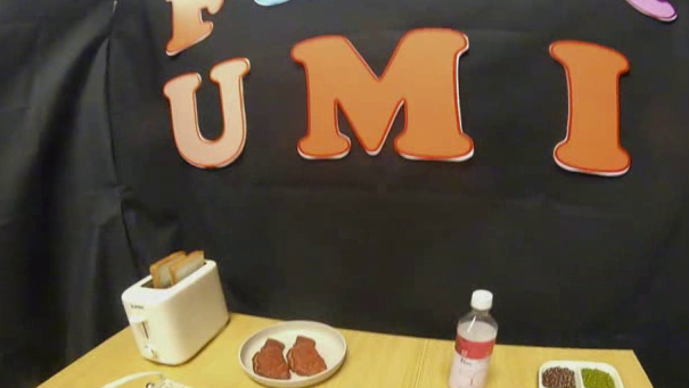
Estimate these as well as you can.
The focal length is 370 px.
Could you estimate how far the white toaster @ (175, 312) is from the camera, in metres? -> Roughly 0.567 m.
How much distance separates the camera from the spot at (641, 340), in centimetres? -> Roughly 52.9 cm.
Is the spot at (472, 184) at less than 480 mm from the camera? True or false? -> False.
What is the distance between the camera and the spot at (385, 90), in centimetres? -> Roughly 67.3 cm.
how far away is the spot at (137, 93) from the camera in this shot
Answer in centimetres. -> Roughly 89.0 cm.
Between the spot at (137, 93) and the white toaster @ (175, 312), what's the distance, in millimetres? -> Roughly 709 mm.
